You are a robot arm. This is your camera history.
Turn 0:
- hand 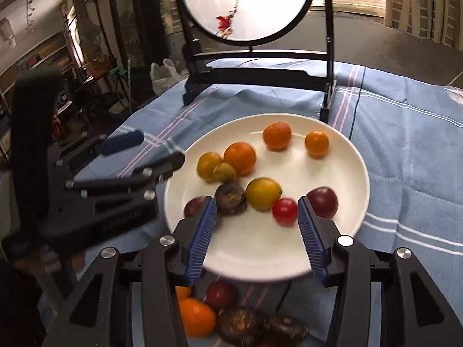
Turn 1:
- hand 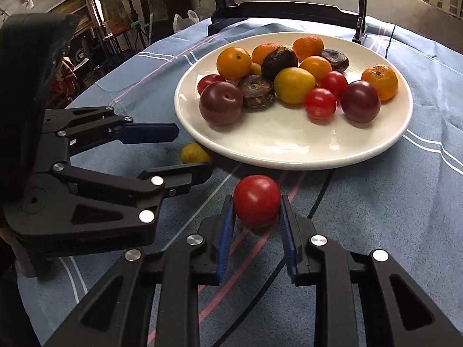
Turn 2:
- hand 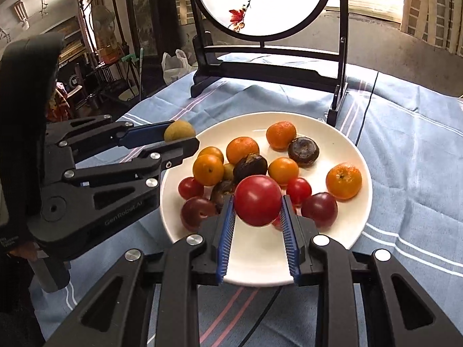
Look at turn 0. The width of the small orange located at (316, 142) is 0.034 metres.
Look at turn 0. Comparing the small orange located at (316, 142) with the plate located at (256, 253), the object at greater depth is the small orange.
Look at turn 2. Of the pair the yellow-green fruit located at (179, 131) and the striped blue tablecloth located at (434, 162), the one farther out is the striped blue tablecloth.
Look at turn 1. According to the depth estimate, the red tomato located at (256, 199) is 0.111 metres from the camera.
